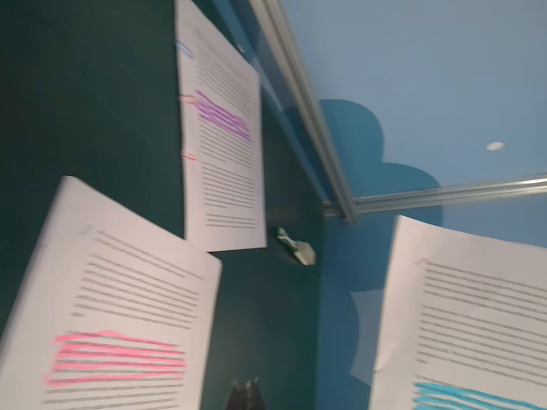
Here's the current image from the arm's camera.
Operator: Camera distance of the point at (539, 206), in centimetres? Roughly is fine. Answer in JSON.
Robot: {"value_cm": 72}
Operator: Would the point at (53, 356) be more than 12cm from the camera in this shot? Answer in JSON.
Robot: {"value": true}
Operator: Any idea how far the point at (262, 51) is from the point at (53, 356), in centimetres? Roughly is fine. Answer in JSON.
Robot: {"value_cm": 49}
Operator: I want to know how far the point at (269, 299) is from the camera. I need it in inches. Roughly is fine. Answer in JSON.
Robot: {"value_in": 19}
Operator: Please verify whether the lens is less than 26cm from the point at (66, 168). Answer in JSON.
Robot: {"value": true}
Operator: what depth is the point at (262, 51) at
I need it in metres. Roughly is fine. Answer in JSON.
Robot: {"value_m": 0.50}
